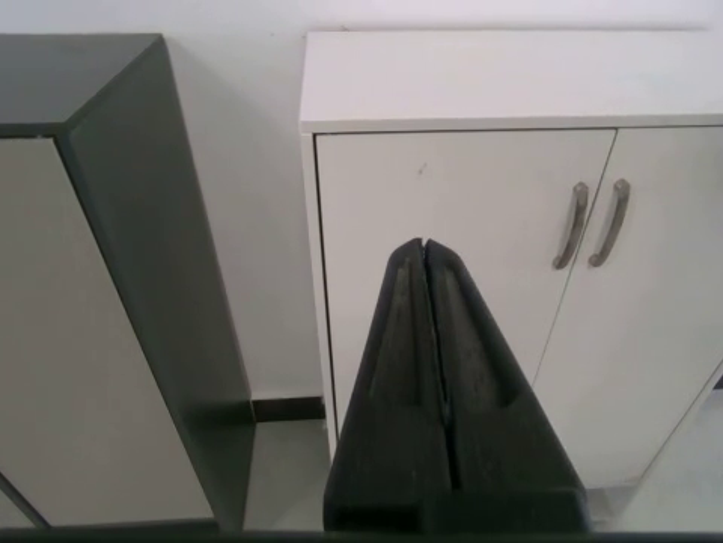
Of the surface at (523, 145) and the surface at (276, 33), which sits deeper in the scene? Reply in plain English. Comparing how far the surface at (523, 145) and the surface at (276, 33) are from the camera, the farther is the surface at (276, 33).
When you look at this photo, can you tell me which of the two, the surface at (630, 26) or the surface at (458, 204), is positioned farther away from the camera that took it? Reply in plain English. Of the surface at (630, 26) and the surface at (458, 204), the camera is farther from the surface at (630, 26).
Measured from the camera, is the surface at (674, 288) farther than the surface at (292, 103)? No.
